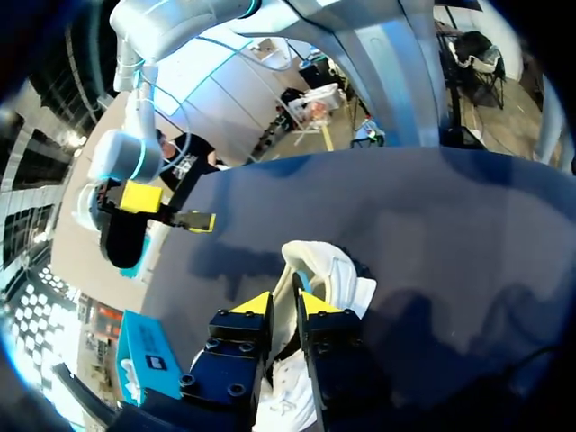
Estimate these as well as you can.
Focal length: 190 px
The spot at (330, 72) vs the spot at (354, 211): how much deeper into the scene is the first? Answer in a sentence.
How much farther the spot at (330, 72) is than the spot at (354, 211) from the camera: 1360 mm.
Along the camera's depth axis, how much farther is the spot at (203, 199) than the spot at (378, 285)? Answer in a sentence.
The depth of the spot at (203, 199) exceeds that of the spot at (378, 285) by 492 mm.
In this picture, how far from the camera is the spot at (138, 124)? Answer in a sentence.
Looking through the camera, the spot at (138, 124) is about 327 mm away.
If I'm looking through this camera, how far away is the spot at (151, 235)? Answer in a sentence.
In this image, the depth of the spot at (151, 235) is roughly 1370 mm.
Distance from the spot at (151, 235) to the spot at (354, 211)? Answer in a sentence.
The segment joining the spot at (354, 211) and the spot at (151, 235) has a length of 1695 mm.
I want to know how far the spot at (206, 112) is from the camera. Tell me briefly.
The spot at (206, 112) sits 1826 mm from the camera.
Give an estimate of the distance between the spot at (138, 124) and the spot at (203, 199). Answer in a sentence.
As the crow flies, the spot at (138, 124) to the spot at (203, 199) is 412 mm.
